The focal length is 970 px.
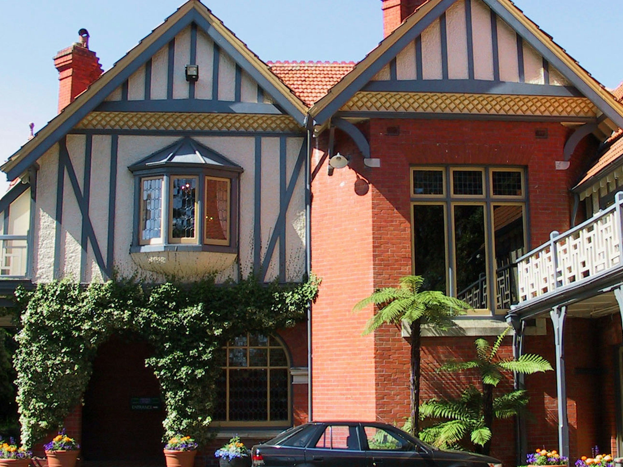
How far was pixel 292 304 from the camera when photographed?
1914cm

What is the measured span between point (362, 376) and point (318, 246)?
2974 mm

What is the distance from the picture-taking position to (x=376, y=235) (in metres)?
17.7

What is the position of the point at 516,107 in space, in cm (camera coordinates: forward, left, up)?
(1802, -387, 237)

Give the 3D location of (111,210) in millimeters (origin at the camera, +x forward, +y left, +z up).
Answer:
(19724, 4017, 463)

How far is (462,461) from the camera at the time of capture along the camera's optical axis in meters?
14.5

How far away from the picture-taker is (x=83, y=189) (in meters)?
19.8

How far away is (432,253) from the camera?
18.0 meters

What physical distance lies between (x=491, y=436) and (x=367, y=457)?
3.36 metres

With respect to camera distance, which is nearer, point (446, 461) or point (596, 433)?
point (446, 461)

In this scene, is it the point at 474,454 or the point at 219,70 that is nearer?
the point at 474,454

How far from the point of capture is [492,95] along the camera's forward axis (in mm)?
17755

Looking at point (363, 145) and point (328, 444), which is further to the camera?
point (363, 145)

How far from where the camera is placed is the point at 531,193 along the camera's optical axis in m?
18.0

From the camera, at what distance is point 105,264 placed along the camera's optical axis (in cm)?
1956

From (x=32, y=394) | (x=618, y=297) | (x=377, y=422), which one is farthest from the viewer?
(x=32, y=394)

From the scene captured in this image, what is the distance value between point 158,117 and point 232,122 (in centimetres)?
150

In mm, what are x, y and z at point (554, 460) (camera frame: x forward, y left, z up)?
(14639, -3666, -3432)

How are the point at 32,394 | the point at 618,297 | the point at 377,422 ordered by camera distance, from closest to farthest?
the point at 618,297
the point at 377,422
the point at 32,394

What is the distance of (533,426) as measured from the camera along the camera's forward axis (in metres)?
17.1

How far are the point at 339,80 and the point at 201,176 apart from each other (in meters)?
3.30

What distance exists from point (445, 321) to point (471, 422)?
172cm

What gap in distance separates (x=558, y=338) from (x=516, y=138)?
463 cm
